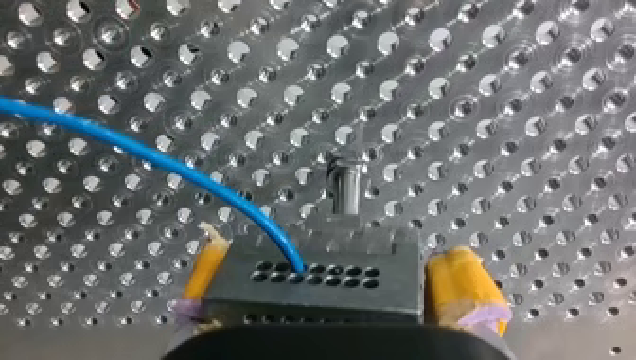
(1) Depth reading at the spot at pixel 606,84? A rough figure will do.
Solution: 224 millimetres
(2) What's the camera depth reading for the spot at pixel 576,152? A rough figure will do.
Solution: 241 millimetres
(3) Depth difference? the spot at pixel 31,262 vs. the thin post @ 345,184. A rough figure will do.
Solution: 59 millimetres
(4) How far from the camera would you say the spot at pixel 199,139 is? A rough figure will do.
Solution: 252 millimetres
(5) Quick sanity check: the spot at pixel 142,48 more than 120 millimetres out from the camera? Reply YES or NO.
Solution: YES
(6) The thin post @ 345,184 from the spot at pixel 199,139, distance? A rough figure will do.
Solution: 68 millimetres
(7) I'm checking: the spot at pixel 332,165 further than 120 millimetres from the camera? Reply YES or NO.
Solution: YES
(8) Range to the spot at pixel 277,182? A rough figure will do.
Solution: 261 millimetres
